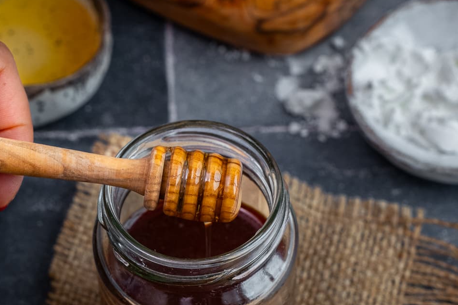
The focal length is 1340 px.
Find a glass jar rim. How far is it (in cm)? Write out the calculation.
Location: (213, 262)
Edge pixels: (113, 248), (277, 165)
Size in the image = √((277 − 113)² + (248 − 165)²) = 184 px
Real size ≈ 6.3 cm
Distance = focal length × real size ÷ size in the image = 1340 × 6.3 ÷ 184 = 45.9 cm
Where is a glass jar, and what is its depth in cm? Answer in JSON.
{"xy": [200, 300], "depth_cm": 46.4}
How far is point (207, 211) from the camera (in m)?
0.440
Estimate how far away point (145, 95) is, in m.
0.612
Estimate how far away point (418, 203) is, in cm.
58.0
